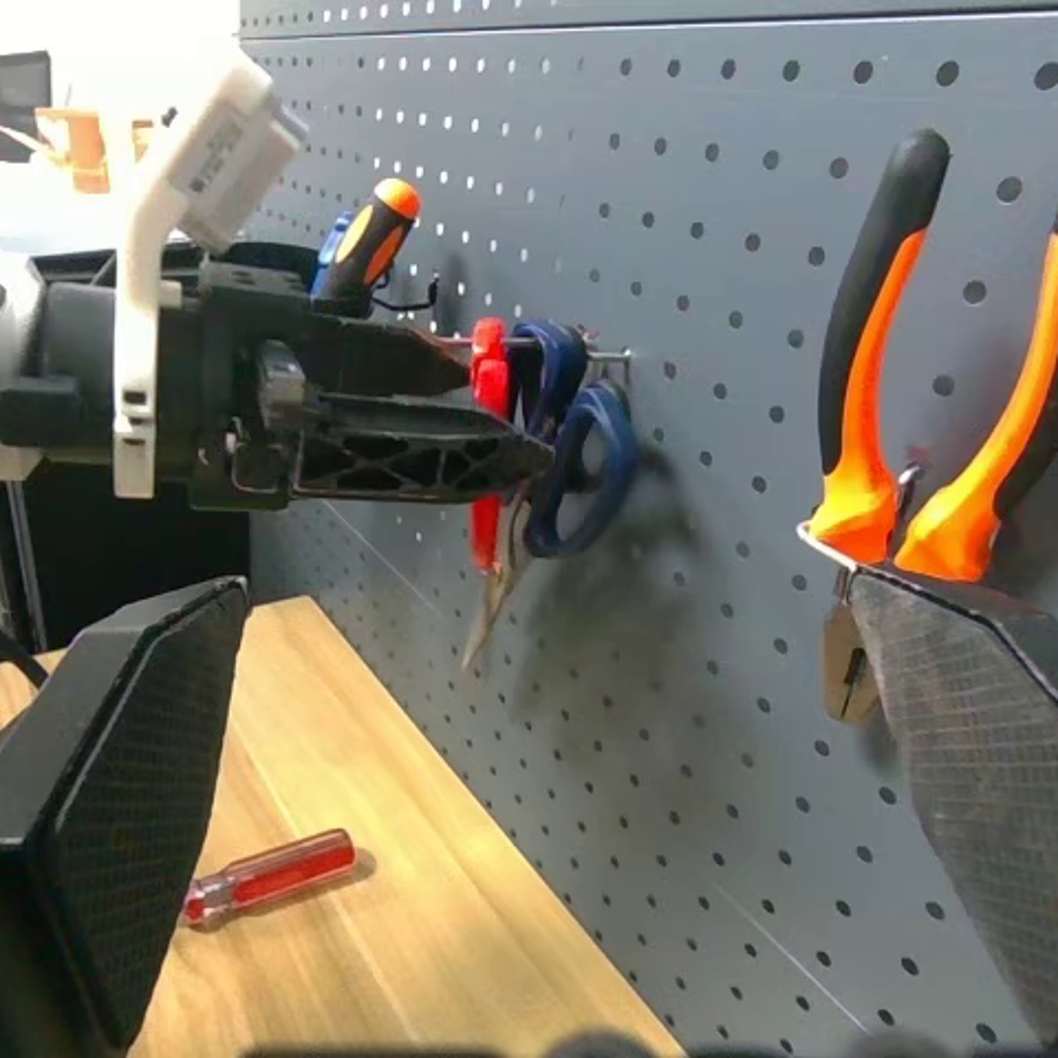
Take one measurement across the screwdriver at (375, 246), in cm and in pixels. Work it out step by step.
Physical size ≈ 2.3 cm
Endpoints: (347, 231), (393, 257)
Apparent size = √((393 - 347)² + (257 - 231)²) = 53 px
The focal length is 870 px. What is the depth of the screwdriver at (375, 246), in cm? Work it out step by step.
Depth = focal length × physical size / apparent size = 870 × 2.3 / 53 = 37.8 cm
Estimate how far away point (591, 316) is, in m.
0.34
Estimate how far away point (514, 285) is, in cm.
38.1
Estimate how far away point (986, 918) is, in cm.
7.8
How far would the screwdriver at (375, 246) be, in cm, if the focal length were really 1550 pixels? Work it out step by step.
Depth = focal length × physical size / apparent size = 1550 × 2.3 / 53 = 67.3 cm
